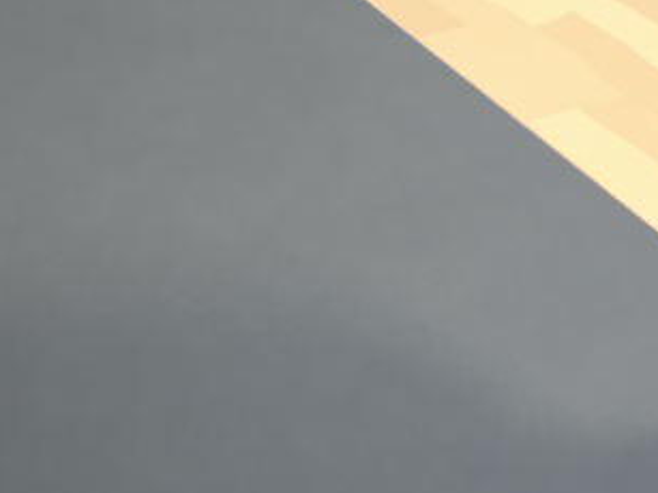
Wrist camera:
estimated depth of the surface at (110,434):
128 mm
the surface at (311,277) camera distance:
149 mm
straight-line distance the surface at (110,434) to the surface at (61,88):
88 mm
